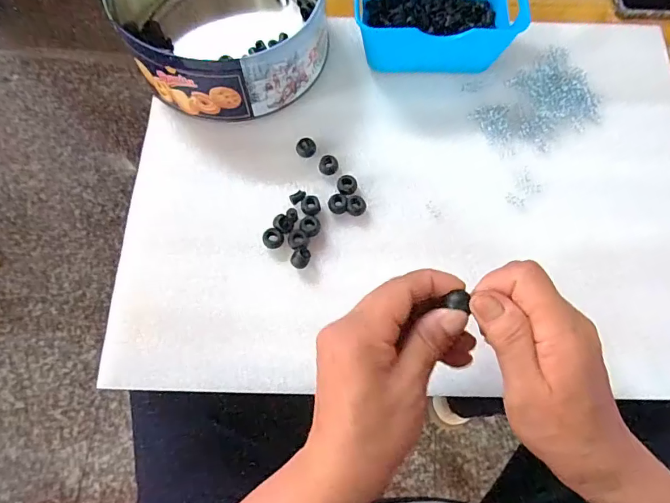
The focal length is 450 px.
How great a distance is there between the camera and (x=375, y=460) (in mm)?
225

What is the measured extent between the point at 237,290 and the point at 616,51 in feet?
1.406

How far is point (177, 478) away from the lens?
43.1 cm

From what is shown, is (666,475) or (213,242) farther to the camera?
(213,242)

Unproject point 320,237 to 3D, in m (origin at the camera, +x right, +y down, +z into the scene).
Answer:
(-0.013, -0.013, 0.399)

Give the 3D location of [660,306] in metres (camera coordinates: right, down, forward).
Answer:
(0.281, 0.047, 0.384)

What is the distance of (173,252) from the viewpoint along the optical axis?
1.272 ft

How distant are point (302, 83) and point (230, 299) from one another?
21.3cm

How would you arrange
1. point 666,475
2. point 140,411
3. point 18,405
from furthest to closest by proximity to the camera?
point 18,405 > point 140,411 > point 666,475

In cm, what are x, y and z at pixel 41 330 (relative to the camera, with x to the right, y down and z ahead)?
(-58.0, 15.6, 91.8)

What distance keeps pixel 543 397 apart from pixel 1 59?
141.5 centimetres

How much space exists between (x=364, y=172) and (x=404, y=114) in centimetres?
7.4

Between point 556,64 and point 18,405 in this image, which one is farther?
point 18,405

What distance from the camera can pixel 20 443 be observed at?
2.790ft

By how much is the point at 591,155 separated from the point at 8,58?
1.329m

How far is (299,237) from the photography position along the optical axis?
15.36 inches

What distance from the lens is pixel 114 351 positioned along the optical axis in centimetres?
35.0

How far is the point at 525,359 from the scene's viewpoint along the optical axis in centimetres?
23.2

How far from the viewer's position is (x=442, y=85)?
0.445 metres

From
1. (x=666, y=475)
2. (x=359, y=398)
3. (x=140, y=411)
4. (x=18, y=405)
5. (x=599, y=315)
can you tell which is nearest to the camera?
(x=359, y=398)

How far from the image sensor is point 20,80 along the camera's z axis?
3.648 feet

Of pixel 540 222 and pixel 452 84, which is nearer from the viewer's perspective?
pixel 540 222

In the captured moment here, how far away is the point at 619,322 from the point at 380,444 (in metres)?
0.272
